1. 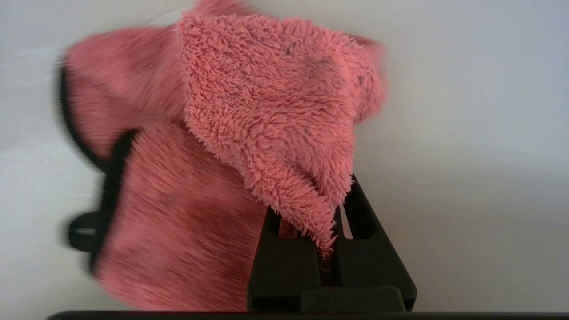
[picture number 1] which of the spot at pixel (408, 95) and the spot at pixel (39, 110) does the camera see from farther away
the spot at pixel (39, 110)
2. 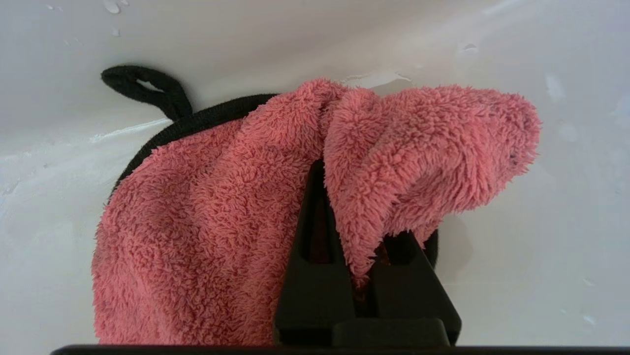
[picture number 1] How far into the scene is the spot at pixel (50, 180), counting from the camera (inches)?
roughly 6.3 inches
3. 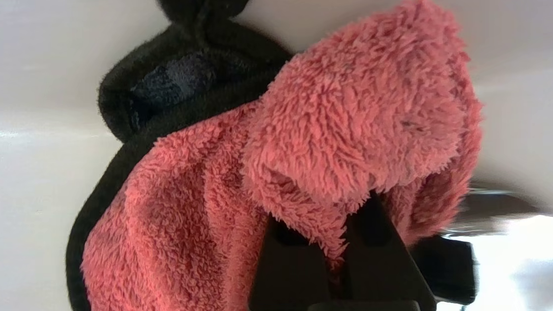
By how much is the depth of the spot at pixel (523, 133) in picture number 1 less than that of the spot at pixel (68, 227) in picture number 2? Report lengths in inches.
1.0 inches
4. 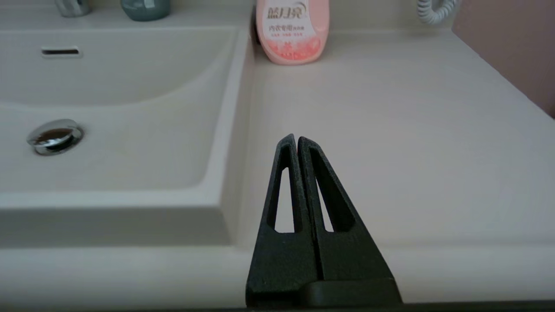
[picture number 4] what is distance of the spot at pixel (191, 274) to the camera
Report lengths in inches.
roughly 8.5 inches
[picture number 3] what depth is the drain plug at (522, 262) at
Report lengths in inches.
roughly 4.5 inches
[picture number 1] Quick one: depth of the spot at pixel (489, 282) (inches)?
roughly 5.5 inches
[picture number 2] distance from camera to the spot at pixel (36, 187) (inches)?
roughly 6.4 inches
